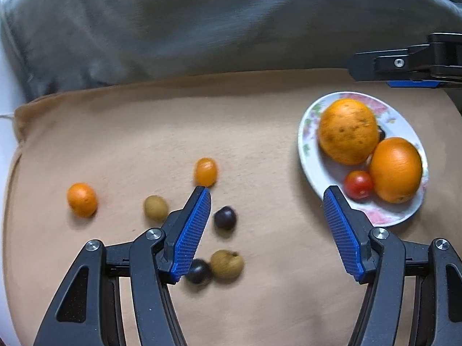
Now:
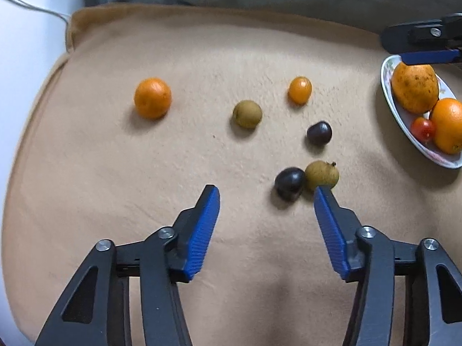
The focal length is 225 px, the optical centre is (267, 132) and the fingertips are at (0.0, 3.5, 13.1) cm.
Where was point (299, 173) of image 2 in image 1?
[202, 266]
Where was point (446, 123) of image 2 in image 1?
[385, 175]
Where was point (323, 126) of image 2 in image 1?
[226, 212]
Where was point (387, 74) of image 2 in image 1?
[311, 126]
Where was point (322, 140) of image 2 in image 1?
[228, 224]
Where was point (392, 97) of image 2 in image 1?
[317, 154]
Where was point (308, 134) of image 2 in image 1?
[213, 221]
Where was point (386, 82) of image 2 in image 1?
[309, 137]
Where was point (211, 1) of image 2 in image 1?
[123, 78]
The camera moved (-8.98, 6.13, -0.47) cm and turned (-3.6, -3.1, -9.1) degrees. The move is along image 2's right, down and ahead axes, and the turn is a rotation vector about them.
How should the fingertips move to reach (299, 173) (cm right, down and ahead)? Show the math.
Match in image 1: (202, 266)
Lens distortion: too large to triangulate
Depth ≈ 17.3 cm
Right of the camera = (x − centre x) × depth / focal length = (299 − 267) × 17.3 / 225 = 2.5 cm
Down from the camera = (y − centre y) × depth / focal length = (173 − 132) × 17.3 / 225 = 3.2 cm
From the fingertips = (right, down, depth) − fingertips = (2.5, 3.2, 17.3) − (0.0, 3.5, 13.1) = (2.5, -0.3, 4.2) cm
Would the fingertips close on that exact spot? no
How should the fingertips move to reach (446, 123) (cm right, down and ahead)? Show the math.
Match in image 1: (385, 175)
Lens distortion: too large to triangulate
Depth ≈ 20.4 cm
Right of the camera ≈ 21.4 cm
Down from the camera ≈ -1.1 cm
From the fingertips = (right, down, depth) − fingertips = (21.4, -1.1, 20.4) − (0.0, 3.5, 13.1) = (21.4, -4.6, 7.3) cm
Would the fingertips close on that exact spot? no
